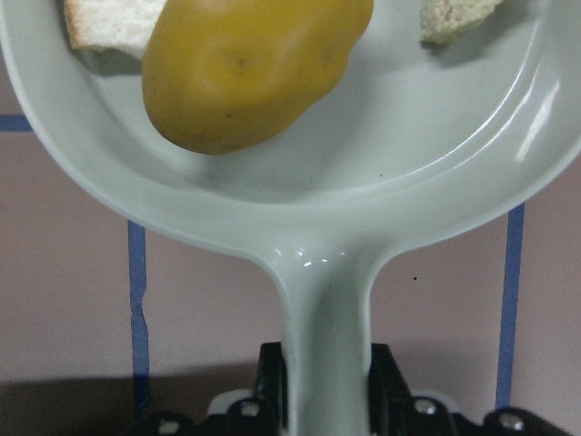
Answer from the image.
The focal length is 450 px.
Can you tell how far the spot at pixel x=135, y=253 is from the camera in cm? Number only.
27.8

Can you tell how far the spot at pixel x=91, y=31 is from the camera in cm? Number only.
17.2

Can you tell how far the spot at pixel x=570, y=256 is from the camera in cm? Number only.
28.9

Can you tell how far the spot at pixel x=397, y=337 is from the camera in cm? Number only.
29.1

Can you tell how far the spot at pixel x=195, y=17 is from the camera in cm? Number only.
13.4

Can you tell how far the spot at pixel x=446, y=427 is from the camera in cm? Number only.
10.5

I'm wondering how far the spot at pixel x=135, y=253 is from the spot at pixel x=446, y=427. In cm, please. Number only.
22.0

